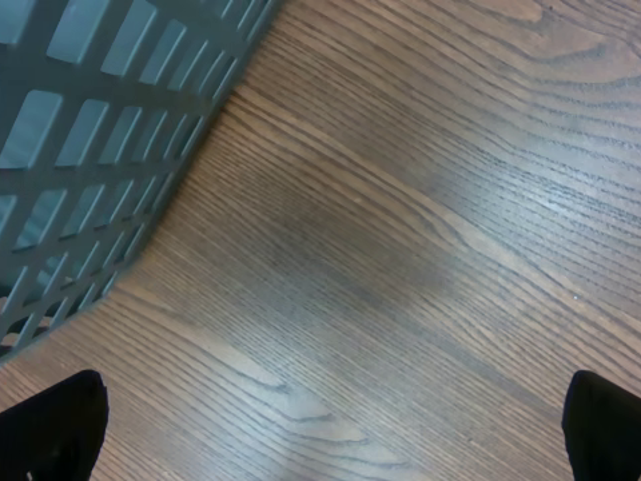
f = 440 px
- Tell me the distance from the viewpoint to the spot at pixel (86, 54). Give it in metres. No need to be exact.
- Its depth is about 0.13 metres.
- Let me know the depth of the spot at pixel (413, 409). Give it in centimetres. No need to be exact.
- 29 centimetres.
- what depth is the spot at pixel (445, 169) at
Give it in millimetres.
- 265 millimetres or so.
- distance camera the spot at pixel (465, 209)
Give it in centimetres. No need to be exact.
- About 27 centimetres.
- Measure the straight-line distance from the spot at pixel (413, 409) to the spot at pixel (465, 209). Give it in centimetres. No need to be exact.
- Roughly 14 centimetres in a straight line.
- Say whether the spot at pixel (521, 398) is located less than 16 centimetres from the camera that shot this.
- No.
